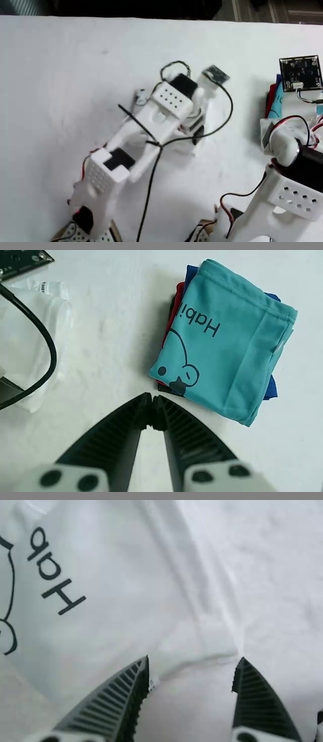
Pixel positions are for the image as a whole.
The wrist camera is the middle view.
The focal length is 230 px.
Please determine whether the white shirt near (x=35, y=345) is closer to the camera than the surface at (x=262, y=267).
Yes.
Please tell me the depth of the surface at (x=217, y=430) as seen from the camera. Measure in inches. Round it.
Approximately 13 inches.
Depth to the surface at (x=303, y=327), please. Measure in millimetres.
Approximately 414 millimetres.
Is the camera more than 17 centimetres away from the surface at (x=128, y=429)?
No.
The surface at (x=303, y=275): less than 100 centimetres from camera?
Yes.
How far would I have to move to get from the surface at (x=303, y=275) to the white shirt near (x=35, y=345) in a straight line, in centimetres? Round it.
Approximately 48 centimetres.
